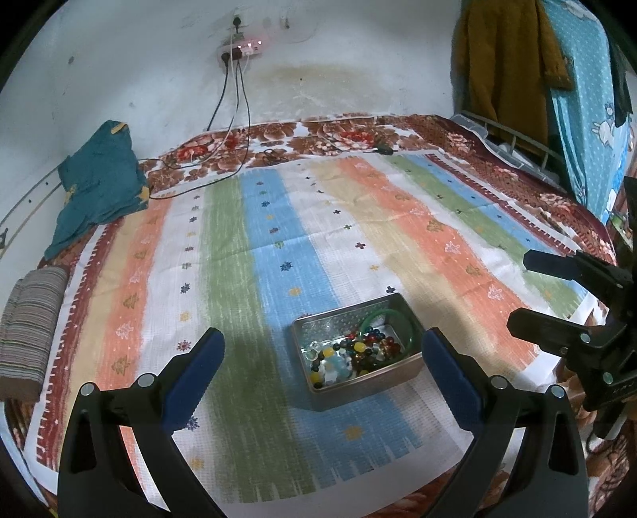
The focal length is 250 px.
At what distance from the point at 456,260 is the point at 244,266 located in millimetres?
403

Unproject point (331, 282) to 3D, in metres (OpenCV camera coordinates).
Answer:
(0.013, 0.032, 0.394)

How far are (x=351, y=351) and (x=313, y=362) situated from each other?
0.050 m

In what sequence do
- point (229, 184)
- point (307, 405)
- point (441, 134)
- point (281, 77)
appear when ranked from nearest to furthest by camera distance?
point (307, 405)
point (229, 184)
point (281, 77)
point (441, 134)

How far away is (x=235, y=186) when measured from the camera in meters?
0.654

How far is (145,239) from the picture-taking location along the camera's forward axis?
1.596 feet

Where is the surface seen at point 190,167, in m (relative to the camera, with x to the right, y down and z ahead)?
(-0.488, -0.350, 0.759)

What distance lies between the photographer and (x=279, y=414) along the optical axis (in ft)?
0.778

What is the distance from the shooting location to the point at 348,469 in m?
0.183

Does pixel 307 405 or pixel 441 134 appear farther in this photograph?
pixel 441 134

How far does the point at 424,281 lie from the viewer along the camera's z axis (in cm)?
39.0

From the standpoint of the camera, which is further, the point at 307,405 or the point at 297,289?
the point at 297,289

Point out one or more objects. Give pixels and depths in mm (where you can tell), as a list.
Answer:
- green ring (388, 323)
- power strip (256, 47)
- teal cloth (100, 183)
- small metal tin (364, 389): 232 mm
- striped cloth (255, 247): 462 mm

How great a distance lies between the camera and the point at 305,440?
21.4 centimetres

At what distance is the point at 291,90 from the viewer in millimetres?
858

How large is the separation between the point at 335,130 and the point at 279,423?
1.009 metres

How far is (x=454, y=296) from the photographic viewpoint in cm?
36.2

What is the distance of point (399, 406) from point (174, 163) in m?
1.022
